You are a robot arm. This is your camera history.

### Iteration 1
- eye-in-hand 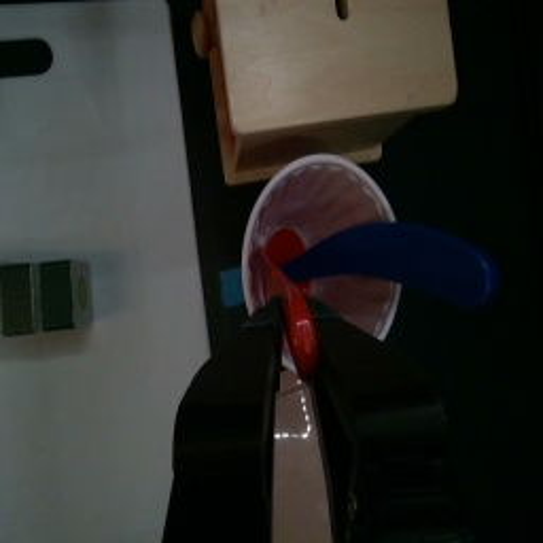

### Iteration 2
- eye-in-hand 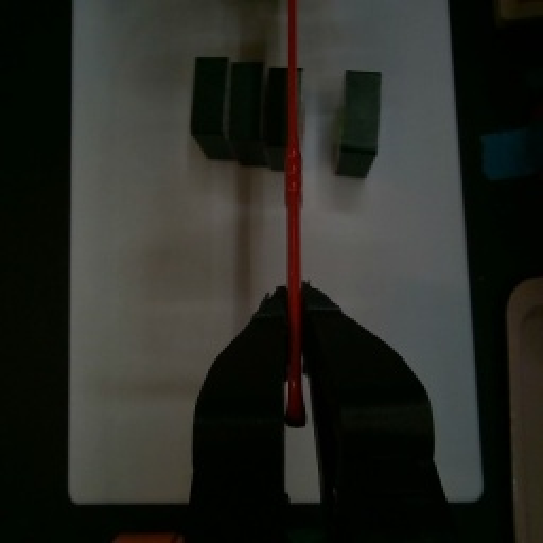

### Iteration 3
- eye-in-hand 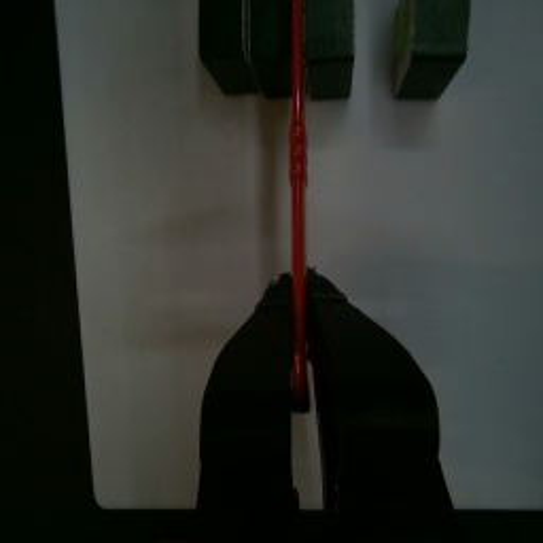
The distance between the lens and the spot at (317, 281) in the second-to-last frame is 23cm.
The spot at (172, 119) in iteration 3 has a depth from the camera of 20cm.
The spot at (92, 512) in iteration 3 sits 21cm from the camera.
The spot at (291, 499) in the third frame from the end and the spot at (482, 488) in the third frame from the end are 20cm apart.
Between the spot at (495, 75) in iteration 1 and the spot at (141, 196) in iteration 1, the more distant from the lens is the spot at (495, 75) in iteration 1.
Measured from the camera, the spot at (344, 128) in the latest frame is 18cm away.
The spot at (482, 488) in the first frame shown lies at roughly 34cm from the camera.
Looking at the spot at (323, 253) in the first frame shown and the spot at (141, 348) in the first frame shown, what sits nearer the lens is the spot at (323, 253) in the first frame shown.
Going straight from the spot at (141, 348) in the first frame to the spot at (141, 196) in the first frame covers 10cm.
